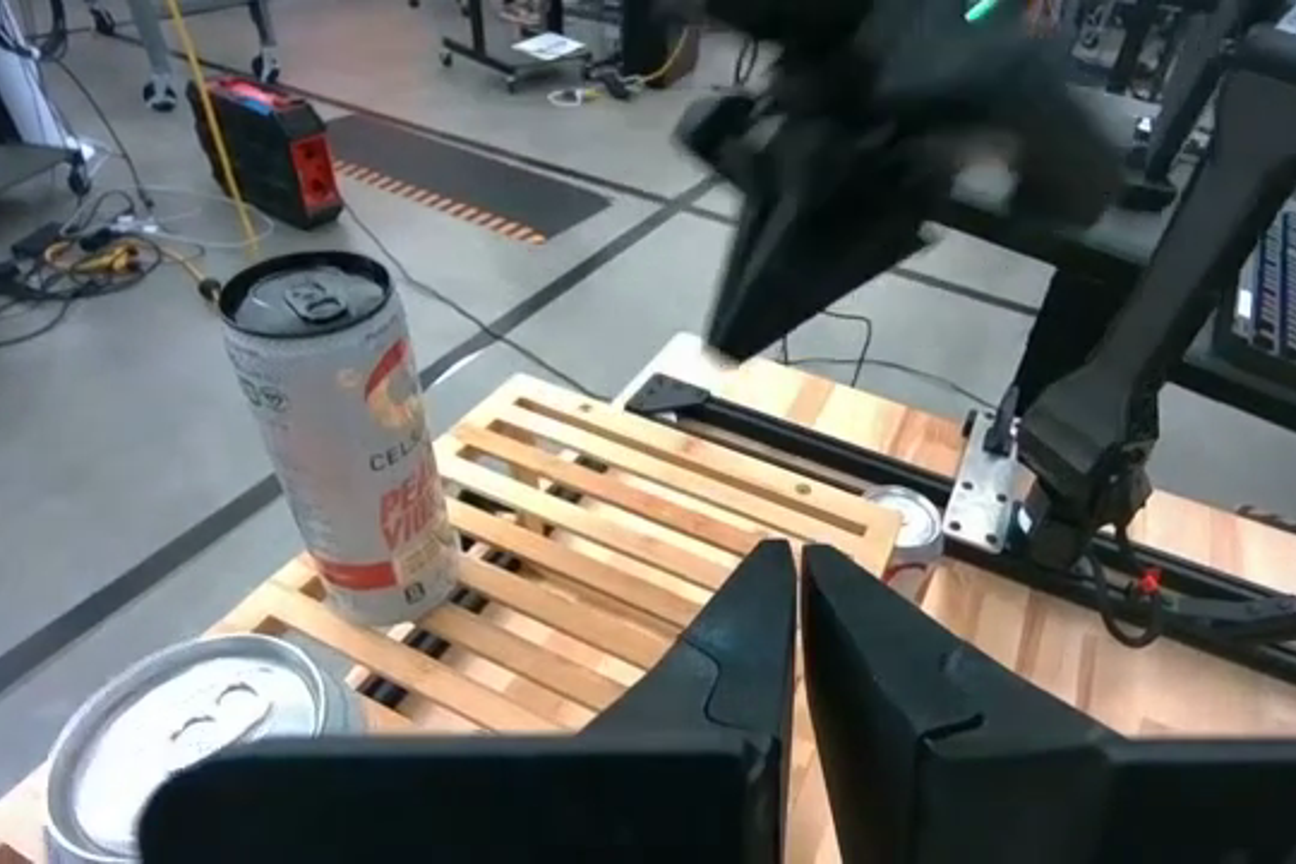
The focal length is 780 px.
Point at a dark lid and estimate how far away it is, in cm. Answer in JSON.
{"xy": [306, 291], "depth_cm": 26.0}
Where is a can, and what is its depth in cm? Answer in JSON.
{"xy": [318, 339], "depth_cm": 24.3}
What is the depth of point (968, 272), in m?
2.946
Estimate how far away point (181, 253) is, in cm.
250.2
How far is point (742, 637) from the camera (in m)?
0.075
